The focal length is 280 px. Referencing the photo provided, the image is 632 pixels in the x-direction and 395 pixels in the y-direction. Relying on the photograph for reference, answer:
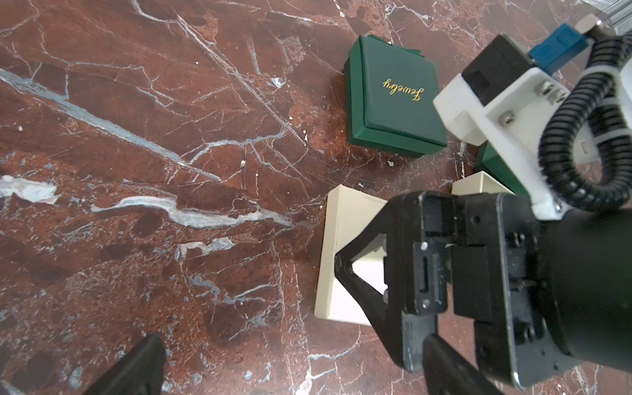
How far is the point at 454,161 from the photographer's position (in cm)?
30.2

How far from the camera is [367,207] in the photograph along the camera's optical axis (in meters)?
0.214

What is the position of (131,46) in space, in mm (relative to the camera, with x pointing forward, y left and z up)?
(191, 135, 103)

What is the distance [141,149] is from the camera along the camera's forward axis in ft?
0.577

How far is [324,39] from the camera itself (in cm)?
27.3

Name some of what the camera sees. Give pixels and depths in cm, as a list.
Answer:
- green box (393, 106): 23.5 cm

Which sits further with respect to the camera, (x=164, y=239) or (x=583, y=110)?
(x=164, y=239)

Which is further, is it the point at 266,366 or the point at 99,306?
the point at 266,366

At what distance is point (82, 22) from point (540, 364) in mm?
312

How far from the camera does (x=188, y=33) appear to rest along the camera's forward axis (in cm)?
21.3

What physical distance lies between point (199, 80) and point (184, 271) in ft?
0.439

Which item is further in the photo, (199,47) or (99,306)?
(199,47)

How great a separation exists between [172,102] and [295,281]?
0.150 metres

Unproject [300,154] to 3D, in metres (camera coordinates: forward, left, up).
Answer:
(0.226, 0.014, 0.033)

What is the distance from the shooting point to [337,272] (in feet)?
0.590

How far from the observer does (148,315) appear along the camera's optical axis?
0.154m

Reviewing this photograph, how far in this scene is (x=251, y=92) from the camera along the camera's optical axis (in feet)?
0.730

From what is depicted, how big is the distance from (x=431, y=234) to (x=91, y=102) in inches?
8.46
